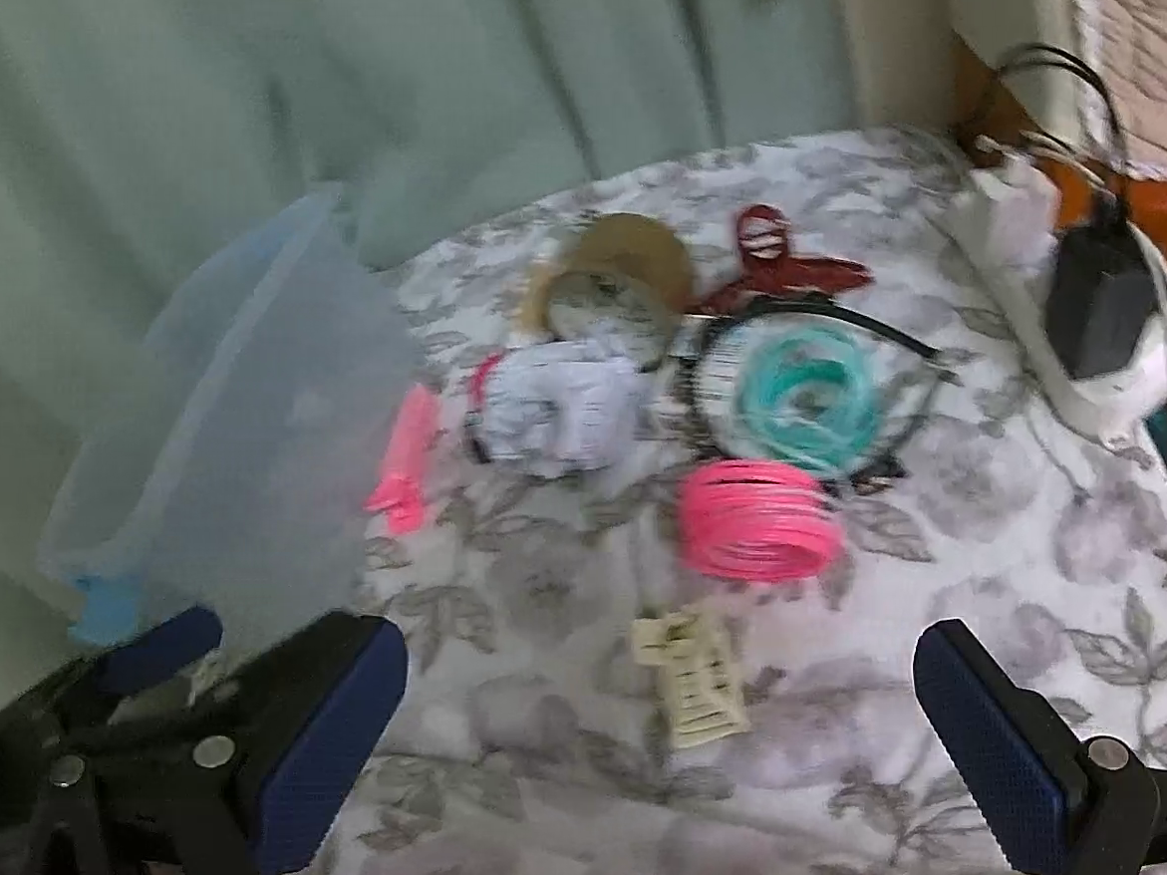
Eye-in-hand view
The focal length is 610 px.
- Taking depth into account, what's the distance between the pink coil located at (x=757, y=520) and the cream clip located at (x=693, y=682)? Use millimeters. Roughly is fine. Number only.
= 71
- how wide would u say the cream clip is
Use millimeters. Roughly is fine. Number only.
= 36
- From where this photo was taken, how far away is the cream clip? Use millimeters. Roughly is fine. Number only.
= 235
